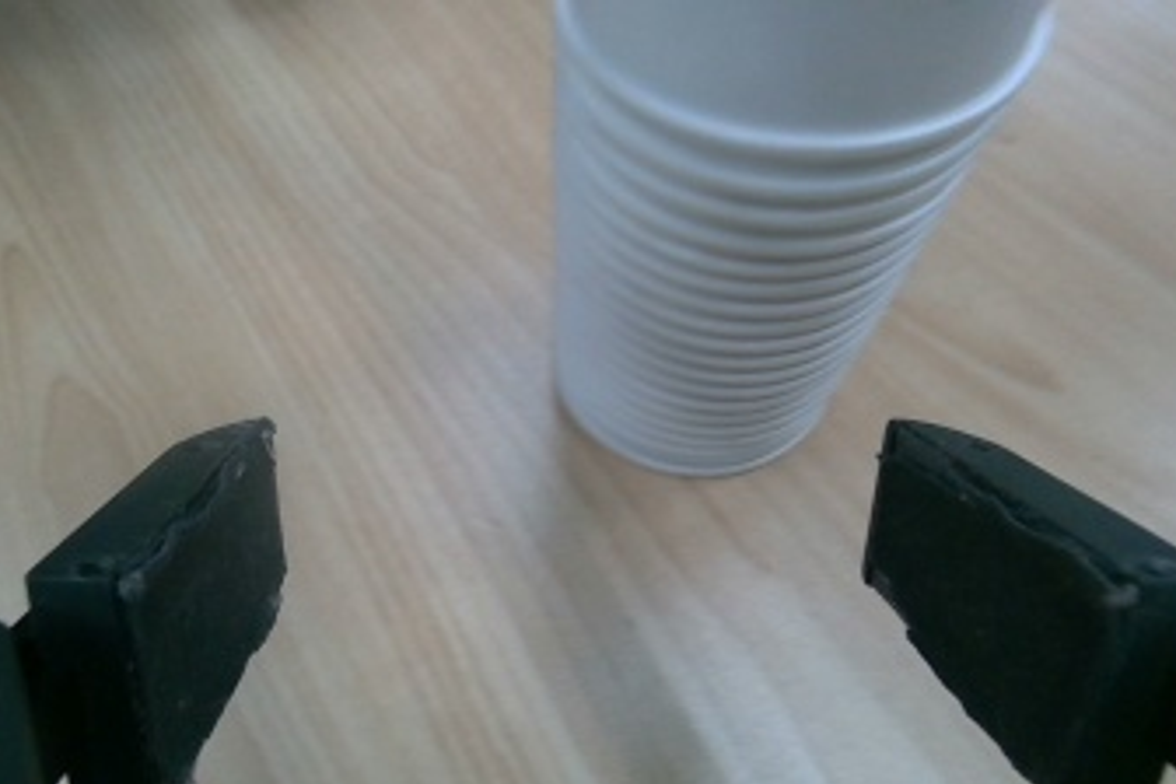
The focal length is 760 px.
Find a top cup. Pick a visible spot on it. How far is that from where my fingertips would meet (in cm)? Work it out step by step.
Where the fingertips would meet: at (571, 477), depth ≈ 11.2 cm
Top cup: at (789, 78), depth ≈ 9.4 cm
Ahead = object depth - fingertip depth = 9.4 - 11.2 = -1.8 cm
Right of the fingertips ≈ 2.6 cm
Down from the fingertips ≈ -5.1 cm
Distance = sqrt(ahead^2 + right^2 + down^2) = sqrt((-1.8)^2 + 2.6^2 + (-5.1)^2) = 6.0 cm
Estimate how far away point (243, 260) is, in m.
0.23
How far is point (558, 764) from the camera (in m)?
0.16
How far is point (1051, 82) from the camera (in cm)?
25.1
